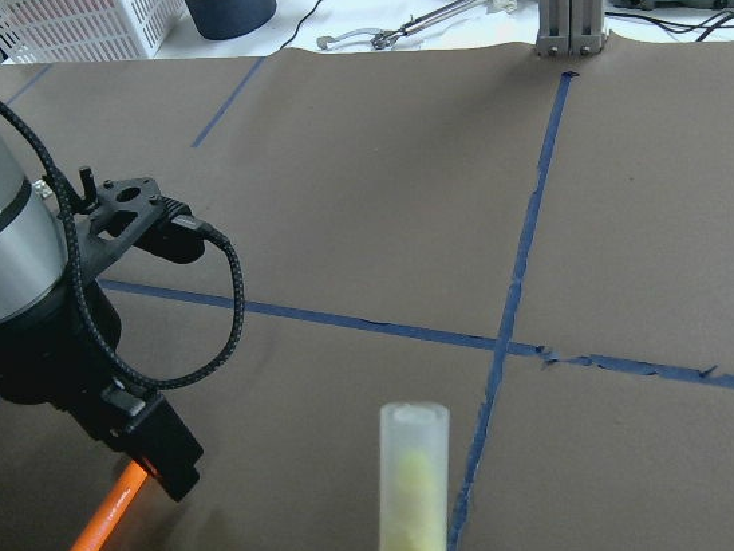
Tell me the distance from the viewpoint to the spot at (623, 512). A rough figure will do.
I'd estimate 0.36 meters.
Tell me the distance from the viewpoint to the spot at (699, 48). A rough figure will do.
I'd estimate 0.62 meters.
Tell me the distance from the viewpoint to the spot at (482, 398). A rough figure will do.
I'd estimate 0.42 meters.
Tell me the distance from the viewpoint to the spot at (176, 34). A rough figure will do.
I'd estimate 1.18 meters.
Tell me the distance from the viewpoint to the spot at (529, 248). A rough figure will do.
I'd estimate 0.50 meters.
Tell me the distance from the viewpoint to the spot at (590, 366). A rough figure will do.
I'd estimate 0.42 meters.
